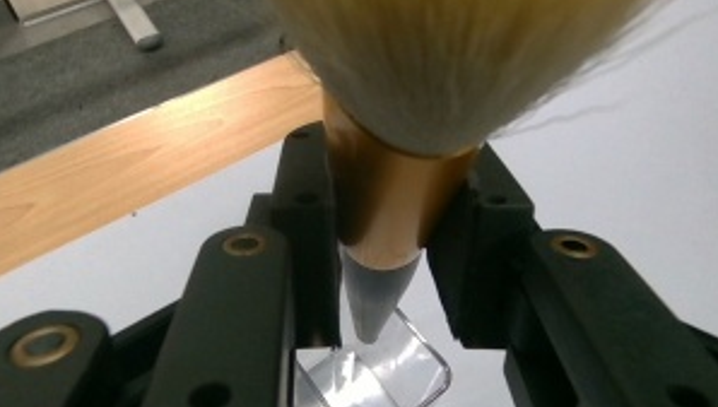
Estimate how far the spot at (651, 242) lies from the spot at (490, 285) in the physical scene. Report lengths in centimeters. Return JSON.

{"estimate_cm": 29.2}

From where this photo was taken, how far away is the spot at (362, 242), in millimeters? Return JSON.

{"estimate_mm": 105}

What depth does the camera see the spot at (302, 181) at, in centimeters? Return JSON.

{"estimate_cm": 9.4}

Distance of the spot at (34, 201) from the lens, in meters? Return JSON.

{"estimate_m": 0.350}

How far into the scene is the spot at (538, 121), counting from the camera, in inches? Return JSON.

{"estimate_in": 15.3}

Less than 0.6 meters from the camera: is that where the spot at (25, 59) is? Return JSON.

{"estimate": false}

